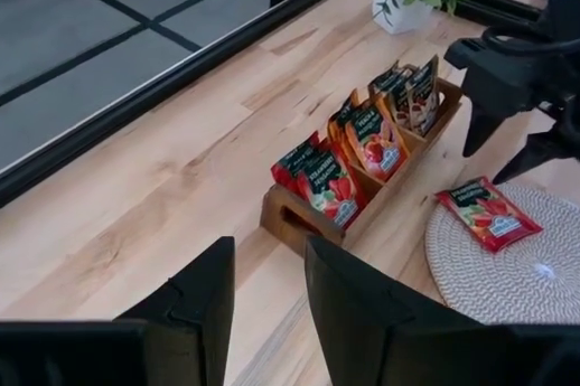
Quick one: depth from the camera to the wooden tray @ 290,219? 30.6 centimetres.
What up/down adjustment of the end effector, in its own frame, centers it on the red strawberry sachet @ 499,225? Down 8.9 centimetres.
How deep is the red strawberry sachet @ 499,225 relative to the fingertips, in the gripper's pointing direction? 20.7 centimetres.
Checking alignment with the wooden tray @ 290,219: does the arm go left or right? Right.
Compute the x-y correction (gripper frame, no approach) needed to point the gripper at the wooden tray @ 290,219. Right 3.2 centimetres, down 7.2 centimetres.
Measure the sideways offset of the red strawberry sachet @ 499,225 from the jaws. Right 23.1 centimetres.
